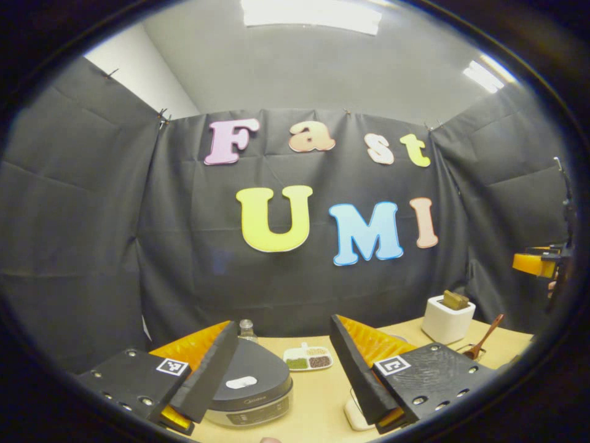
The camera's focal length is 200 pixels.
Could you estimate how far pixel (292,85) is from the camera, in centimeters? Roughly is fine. Close to 184 centimeters.
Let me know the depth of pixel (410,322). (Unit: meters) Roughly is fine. The camera is 0.73 meters from pixel (410,322).
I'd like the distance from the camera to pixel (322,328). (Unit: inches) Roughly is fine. The camera is 31 inches from pixel (322,328).
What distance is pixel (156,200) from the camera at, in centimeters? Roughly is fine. Around 79 centimeters.
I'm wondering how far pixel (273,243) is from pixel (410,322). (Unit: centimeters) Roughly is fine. roughly 83 centimeters
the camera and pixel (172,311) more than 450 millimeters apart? Yes
